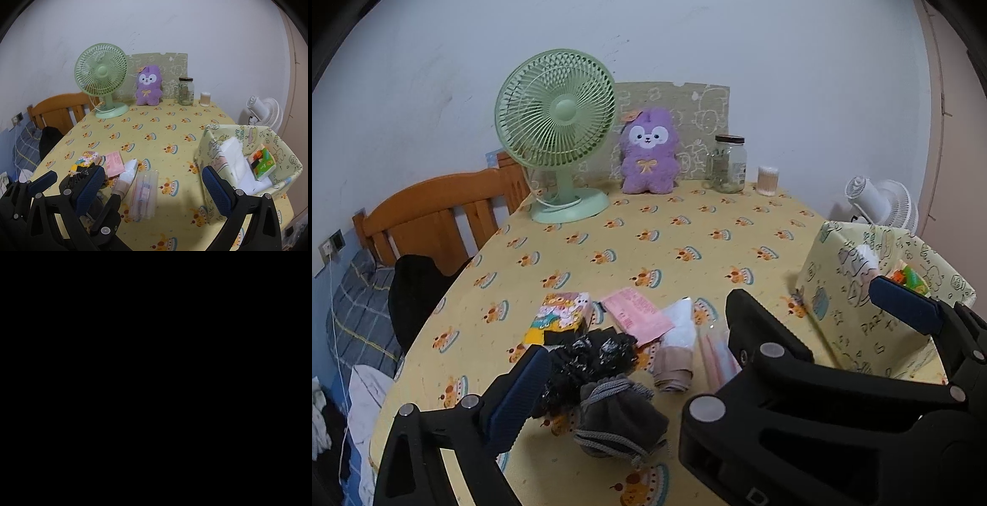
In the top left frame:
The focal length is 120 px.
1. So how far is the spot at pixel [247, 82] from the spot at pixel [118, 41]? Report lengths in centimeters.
Somewhere around 87.8 centimeters.
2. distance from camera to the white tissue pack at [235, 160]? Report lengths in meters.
Around 0.171 meters.
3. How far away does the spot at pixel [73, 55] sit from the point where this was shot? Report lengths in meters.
That's 0.530 meters.
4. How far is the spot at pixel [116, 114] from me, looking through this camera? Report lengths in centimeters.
51.6 centimeters from the camera.
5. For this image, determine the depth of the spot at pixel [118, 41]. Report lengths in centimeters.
Around 51.2 centimeters.
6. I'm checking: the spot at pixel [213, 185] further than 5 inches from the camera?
no
